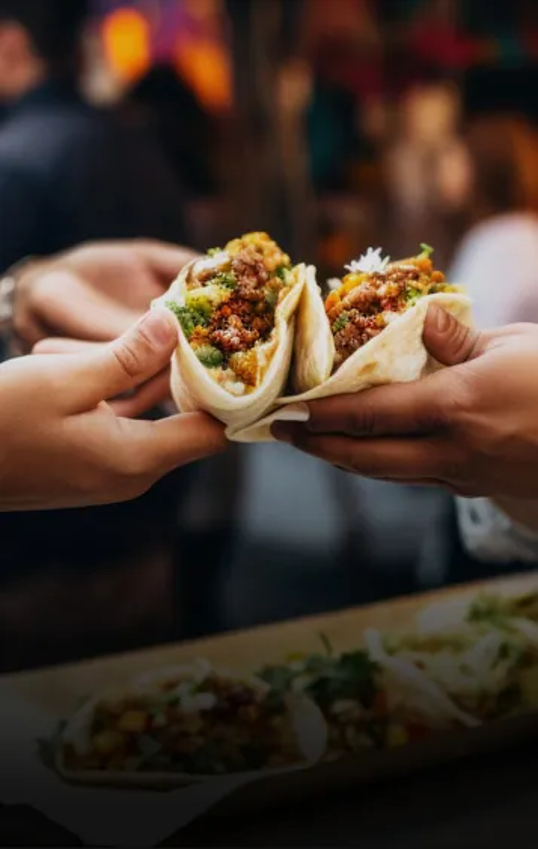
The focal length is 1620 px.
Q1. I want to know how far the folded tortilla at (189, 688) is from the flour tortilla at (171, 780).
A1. 4.9 cm

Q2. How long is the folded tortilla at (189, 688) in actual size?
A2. I'd guess 13.9 cm.

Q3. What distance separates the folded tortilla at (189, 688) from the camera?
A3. Roughly 86.0 cm from the viewpoint.

